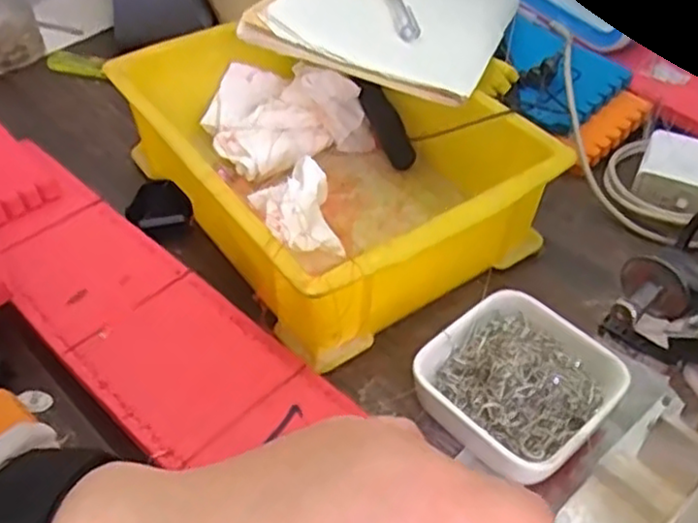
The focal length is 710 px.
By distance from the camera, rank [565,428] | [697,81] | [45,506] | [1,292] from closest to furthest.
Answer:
[45,506] → [565,428] → [1,292] → [697,81]

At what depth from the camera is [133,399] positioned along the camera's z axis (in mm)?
334

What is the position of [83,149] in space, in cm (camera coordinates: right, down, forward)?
(-20.1, -8.5, 53.7)

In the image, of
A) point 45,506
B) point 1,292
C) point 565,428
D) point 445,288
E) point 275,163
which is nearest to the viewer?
point 45,506

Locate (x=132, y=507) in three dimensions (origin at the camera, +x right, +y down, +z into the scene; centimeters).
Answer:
(-6.3, 7.1, 20.5)

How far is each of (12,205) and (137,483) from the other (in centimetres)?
27.1

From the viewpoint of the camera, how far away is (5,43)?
564mm

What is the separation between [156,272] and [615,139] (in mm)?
316

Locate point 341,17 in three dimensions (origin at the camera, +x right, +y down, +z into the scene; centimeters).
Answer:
(-0.5, -15.5, 45.2)

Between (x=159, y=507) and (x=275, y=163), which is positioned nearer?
(x=159, y=507)

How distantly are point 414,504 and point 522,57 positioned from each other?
1.273ft

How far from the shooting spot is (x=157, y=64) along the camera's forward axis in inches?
18.19

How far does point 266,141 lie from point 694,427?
0.300 metres

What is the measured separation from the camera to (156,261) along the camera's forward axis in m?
0.398

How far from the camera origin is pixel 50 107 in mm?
555

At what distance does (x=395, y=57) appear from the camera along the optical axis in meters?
0.434

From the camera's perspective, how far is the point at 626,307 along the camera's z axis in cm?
23.3

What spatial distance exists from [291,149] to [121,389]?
0.198m

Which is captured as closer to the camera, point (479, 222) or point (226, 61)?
point (479, 222)

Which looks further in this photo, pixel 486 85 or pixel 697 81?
pixel 697 81

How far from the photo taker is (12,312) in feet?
1.191

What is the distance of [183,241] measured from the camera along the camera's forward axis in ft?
1.429

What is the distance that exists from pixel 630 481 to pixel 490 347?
8.4 cm
